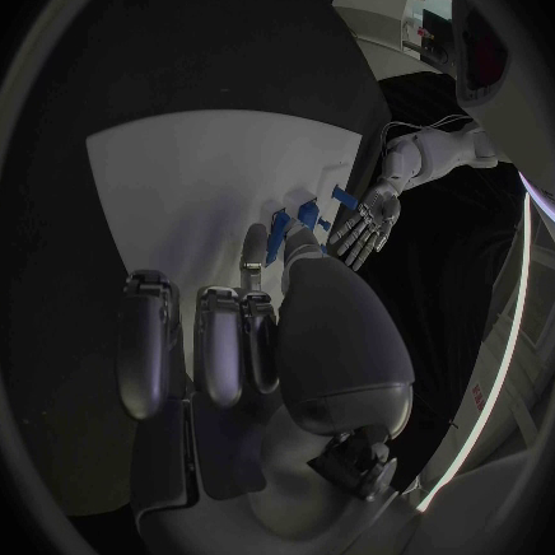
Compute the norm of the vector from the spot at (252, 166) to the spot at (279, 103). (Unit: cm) approx 4.9 centimeters
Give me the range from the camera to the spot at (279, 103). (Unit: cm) The camera is 11.3 centimeters from the spot at (279, 103).
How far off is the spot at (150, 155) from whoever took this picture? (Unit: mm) Maybe 66 millimeters.
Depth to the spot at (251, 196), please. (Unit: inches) Its depth is about 5.6 inches.
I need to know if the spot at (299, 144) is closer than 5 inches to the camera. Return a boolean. False
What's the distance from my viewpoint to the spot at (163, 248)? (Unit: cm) It's 9.9 centimeters away.
